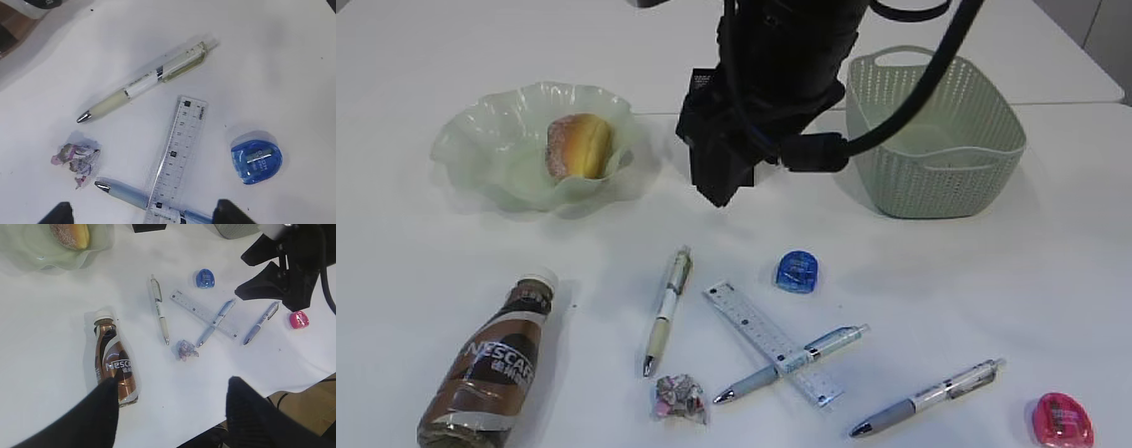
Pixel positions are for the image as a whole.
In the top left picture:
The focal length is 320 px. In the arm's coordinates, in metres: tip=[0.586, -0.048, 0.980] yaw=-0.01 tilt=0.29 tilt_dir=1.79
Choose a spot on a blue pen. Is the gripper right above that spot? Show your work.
Blue pen: pixel (124, 191)
Where the gripper would land: (150, 141)
Error right in the image: about -0.025 m
Error up in the image: about -0.046 m
Image right, in the arm's axes = (cos(yaw), sin(yaw)) = (cos(-0.01), sin(-0.01)) = (1.000, -0.010)
Image up, in the arm's axes = (-sin(yaw), cos(yaw)) = (0.010, 1.000)
Move = error right * image right + error up * image up = -0.025 * (1.000, -0.010) + (-0.046) * (0.010, 1.000) = (-0.025, -0.046) m
Target = tip + move = (0.586, -0.048) + (-0.025, -0.046) = (0.561, -0.094) m
Distance to move = sqrt((-0.025)^2 + (-0.046)^2) = 0.052 m
Lined up (within 0.02 m)? 0.052 >= 0.02, so no
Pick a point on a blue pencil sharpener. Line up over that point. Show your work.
Blue pencil sharpener: pixel (256, 159)
Where the gripper would land: (150, 141)
Error right in the image: about 0.095 m
Error up in the image: about -0.013 m
Image right, in the arm's axes = (cos(yaw), sin(yaw)) = (cos(-0.01), sin(-0.01)) = (1.000, -0.010)
Image up, in the arm's axes = (-sin(yaw), cos(yaw)) = (0.010, 1.000)
Move = error right * image right + error up * image up = 0.095 * (1.000, -0.010) + (-0.013) * (0.010, 1.000) = (0.095, -0.014) m
Target = tip + move = (0.586, -0.048) + (0.095, -0.014) = (0.681, -0.062) m
Distance to move = sqrt(0.095^2 + (-0.014)^2) = 0.096 m
Lined up before moving (within 0.02 m)? 0.096 >= 0.02, so no
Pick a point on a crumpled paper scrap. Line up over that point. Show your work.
Crumpled paper scrap: pixel (76, 157)
Where the gripper would land: (150, 141)
Error right in the image: about -0.067 m
Error up in the image: about -0.012 m
Image right, in the arm's axes = (cos(yaw), sin(yaw)) = (cos(-0.01), sin(-0.01)) = (1.000, -0.010)
Image up, in the arm's axes = (-sin(yaw), cos(yaw)) = (0.010, 1.000)
Move = error right * image right + error up * image up = -0.067 * (1.000, -0.010) + (-0.012) * (0.010, 1.000) = (-0.067, -0.011) m
Target = tip + move = (0.586, -0.048) + (-0.067, -0.011) = (0.519, -0.059) m
Distance to move = sqrt((-0.067)^2 + (-0.011)^2) = 0.068 m
Lined up before moving (within 0.02 m)? 0.068 >= 0.02, so no
